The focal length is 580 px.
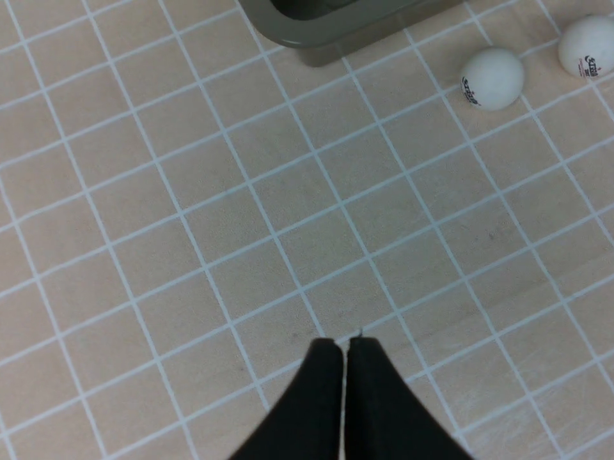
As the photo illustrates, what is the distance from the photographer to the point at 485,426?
33.8 cm

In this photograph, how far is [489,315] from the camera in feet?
1.159

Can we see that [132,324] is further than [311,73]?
No

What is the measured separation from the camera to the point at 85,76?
0.399 m

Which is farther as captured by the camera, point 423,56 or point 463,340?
point 423,56

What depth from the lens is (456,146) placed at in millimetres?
380

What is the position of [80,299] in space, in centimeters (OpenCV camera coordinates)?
(-13.9, 4.3, 36.4)

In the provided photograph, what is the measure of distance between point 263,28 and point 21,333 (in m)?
0.232

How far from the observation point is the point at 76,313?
36.2cm

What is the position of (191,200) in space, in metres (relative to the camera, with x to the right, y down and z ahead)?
(-0.074, -0.019, 0.377)

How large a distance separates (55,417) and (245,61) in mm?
255

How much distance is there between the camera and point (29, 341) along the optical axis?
0.359 metres

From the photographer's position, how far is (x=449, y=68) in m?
0.393

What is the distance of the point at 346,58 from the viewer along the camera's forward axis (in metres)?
0.398

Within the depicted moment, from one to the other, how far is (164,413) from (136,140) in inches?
6.89

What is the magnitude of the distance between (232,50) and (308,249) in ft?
0.489

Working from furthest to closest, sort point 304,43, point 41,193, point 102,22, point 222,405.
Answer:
1. point 102,22
2. point 41,193
3. point 222,405
4. point 304,43

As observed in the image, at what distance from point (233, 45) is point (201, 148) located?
0.078 meters

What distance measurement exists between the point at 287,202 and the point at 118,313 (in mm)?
125

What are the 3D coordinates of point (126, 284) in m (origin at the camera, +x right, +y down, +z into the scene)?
(-0.112, 0.034, 0.365)

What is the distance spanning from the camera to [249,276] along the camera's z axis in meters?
0.364

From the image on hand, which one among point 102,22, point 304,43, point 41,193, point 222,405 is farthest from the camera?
point 102,22
